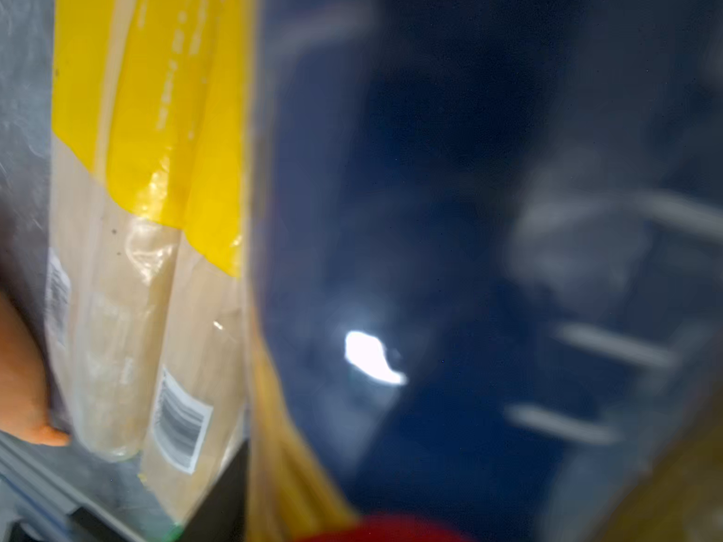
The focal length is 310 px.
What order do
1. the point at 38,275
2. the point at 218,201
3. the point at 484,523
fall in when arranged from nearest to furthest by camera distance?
the point at 484,523
the point at 218,201
the point at 38,275

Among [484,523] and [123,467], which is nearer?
[484,523]

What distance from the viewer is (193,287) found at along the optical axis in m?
0.086

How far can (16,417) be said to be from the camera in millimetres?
201

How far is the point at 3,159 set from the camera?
178 mm

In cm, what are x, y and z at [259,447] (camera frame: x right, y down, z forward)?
(-2.1, 3.3, 6.1)

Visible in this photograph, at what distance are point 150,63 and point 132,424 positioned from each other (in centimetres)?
12.7

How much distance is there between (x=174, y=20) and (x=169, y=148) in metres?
0.028

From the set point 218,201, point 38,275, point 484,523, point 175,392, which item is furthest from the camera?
point 38,275

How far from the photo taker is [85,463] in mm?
229

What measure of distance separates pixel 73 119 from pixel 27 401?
0.223 meters

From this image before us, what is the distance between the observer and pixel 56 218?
11.3 cm

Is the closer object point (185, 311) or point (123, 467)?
point (185, 311)

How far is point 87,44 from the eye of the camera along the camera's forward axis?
3.31 inches

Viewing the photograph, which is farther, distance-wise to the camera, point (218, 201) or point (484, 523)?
point (218, 201)

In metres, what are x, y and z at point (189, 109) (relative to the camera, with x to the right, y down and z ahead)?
(-0.045, -0.039, 0.078)

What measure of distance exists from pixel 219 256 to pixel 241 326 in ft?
0.061

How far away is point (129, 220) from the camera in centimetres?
9.1

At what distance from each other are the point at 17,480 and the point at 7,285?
0.825 ft

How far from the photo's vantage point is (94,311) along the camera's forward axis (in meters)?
0.107

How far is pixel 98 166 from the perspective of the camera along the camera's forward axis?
0.091 metres

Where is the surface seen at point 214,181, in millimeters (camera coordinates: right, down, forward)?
(-36, -21, 74)
